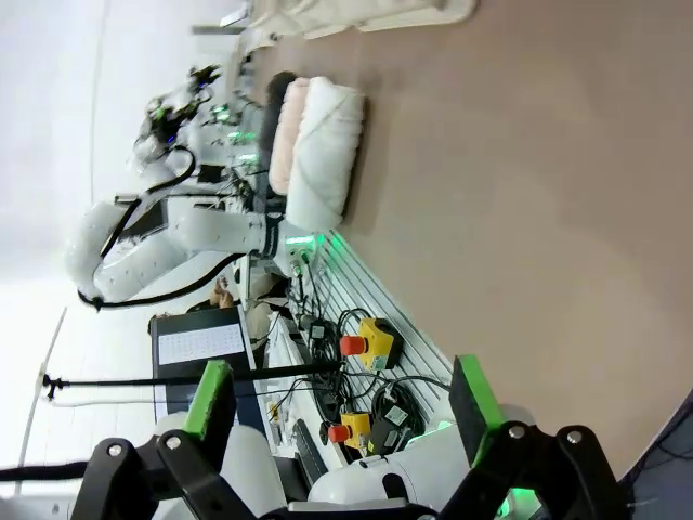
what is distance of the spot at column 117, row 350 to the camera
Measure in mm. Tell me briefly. Around 3163 millimeters.
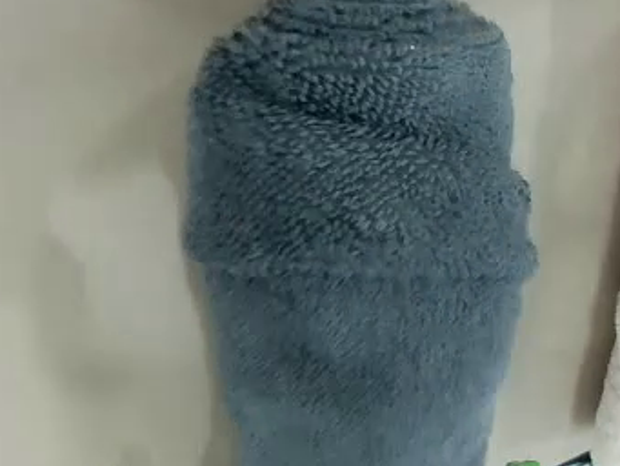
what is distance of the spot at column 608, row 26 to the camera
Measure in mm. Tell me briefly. Around 200 millimeters.
